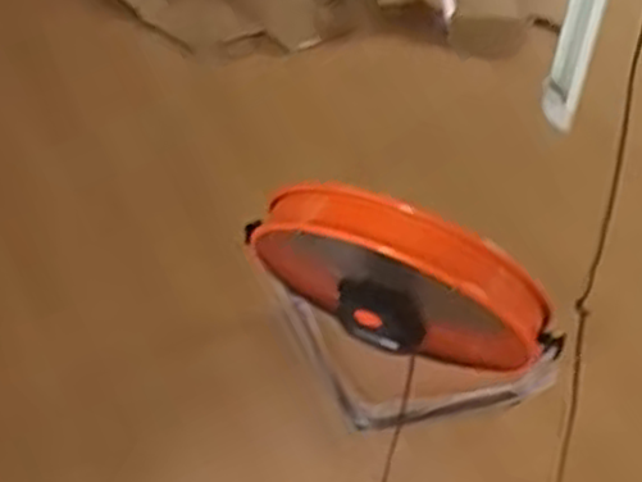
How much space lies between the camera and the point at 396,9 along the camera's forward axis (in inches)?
99.62

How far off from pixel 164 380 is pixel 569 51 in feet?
4.37

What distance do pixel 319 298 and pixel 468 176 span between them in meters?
0.98

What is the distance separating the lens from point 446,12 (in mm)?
2455

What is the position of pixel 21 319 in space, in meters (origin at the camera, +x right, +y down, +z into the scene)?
(-0.716, 0.188, 2.185)

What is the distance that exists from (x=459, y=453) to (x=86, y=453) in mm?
951

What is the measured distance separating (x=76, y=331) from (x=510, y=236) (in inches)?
47.58

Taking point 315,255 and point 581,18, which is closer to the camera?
point 581,18

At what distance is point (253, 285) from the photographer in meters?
2.11

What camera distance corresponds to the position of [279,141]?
221.4 cm

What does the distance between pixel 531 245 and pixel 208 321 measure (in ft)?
3.26

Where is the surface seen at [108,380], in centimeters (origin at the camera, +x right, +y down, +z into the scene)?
(-50.5, 33.0, 217.2)

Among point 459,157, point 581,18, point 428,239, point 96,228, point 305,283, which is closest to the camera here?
point 581,18

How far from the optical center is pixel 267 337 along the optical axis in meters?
2.05

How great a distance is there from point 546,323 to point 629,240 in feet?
3.90

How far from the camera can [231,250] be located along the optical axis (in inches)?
84.04

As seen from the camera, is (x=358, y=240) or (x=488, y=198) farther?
(x=488, y=198)

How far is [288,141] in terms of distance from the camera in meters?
2.22

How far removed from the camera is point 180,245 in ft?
7.05

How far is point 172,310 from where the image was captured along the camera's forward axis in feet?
7.08

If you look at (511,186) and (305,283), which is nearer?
(305,283)

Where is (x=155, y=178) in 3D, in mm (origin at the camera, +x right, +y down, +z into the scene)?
(-385, -145, 2126)

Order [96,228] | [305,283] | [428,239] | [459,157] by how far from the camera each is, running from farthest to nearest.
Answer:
[459,157]
[96,228]
[305,283]
[428,239]
